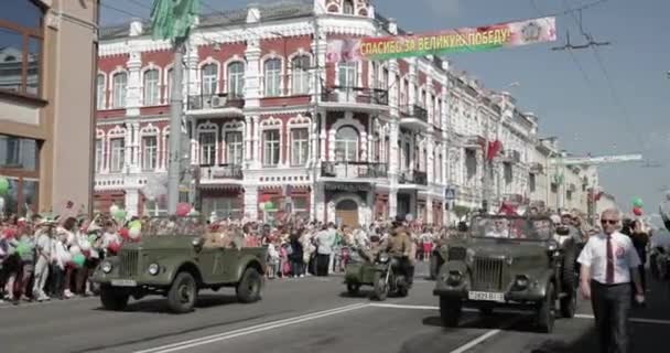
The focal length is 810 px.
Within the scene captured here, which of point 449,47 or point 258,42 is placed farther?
point 258,42

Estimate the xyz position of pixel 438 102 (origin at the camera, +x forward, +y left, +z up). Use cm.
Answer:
(5756, -731, 528)

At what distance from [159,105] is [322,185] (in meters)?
12.4

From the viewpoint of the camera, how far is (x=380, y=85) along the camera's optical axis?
4662 centimetres

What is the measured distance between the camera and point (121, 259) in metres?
15.3

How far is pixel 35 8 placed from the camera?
76.9 ft

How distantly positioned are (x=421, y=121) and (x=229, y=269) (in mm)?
35289

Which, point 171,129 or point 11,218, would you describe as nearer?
point 11,218

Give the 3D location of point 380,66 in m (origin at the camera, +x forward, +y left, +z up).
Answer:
(46.69, -2.63, 6.31)

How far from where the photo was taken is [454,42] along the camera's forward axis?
77.8ft

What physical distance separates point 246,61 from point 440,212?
1912cm

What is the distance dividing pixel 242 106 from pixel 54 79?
74.7ft

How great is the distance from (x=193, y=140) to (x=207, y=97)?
8.99 ft

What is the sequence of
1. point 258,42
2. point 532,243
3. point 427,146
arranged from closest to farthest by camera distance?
1. point 532,243
2. point 258,42
3. point 427,146

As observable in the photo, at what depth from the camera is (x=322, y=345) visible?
11195mm

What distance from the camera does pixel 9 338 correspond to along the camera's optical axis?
1159 centimetres

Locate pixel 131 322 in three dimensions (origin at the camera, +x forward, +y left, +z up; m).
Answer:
(13.55, 3.40, -2.44)

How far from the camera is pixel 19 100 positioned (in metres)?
22.8

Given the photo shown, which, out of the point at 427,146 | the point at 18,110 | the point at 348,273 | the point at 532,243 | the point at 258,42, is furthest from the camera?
the point at 427,146

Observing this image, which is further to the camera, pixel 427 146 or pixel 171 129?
pixel 427 146

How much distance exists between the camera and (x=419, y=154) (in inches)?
2096

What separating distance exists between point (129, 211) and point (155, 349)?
40115mm

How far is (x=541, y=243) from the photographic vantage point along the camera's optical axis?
47.2 ft
